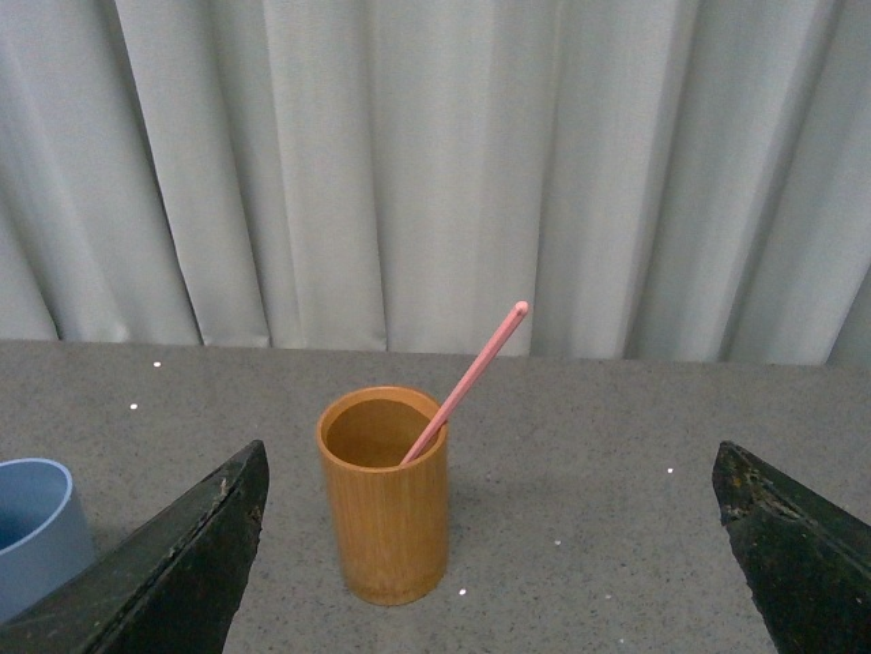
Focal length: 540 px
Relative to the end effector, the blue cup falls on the left.
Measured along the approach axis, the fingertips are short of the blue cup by 5.1 inches.
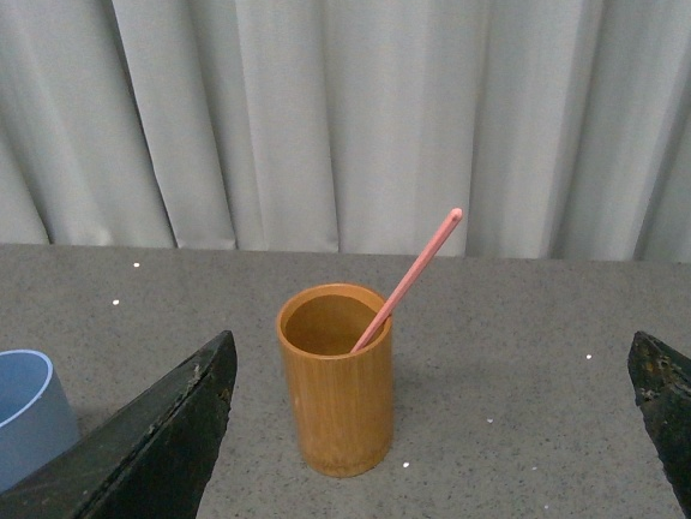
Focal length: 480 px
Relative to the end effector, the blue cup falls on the left.
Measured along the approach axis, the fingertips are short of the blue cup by 5.2 inches.
